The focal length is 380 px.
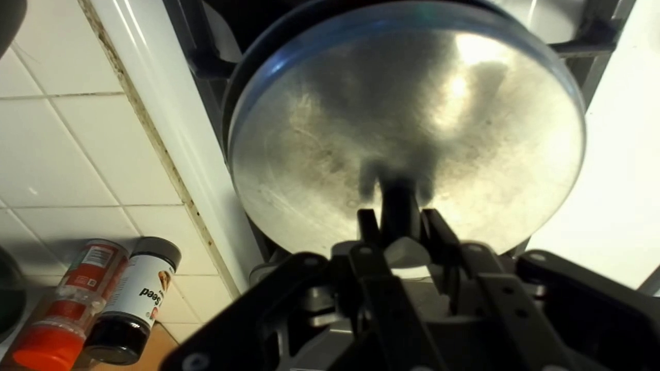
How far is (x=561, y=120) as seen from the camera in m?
0.140

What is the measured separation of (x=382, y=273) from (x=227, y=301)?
404 millimetres

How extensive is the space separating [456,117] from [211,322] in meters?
0.109

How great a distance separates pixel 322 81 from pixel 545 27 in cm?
18.0

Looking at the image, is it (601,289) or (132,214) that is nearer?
(601,289)

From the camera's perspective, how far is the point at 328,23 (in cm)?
13.4

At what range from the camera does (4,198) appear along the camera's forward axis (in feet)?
1.155

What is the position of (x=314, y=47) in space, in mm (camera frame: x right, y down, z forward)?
(-6, -49, 130)

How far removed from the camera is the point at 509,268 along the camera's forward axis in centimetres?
12.4

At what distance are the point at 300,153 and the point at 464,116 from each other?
6.7 cm

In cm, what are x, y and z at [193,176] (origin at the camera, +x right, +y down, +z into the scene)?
(-12.0, -1.0, 32.5)

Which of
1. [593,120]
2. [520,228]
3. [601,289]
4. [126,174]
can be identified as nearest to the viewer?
[601,289]

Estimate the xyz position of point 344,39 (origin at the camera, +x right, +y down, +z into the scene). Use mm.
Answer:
(4, -50, 126)

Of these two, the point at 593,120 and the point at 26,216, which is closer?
the point at 593,120

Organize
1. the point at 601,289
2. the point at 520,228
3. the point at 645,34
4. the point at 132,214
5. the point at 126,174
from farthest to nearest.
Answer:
the point at 132,214 → the point at 126,174 → the point at 645,34 → the point at 520,228 → the point at 601,289

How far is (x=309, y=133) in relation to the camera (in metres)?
0.153

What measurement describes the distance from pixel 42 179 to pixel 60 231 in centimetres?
7.6

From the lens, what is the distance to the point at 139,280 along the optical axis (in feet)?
1.128

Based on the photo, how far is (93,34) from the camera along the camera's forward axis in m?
0.237

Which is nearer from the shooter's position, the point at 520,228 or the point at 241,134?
the point at 241,134

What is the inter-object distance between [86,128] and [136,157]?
0.132ft

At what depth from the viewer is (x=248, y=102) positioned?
15.0 centimetres

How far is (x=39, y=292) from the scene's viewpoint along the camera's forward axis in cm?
46.6
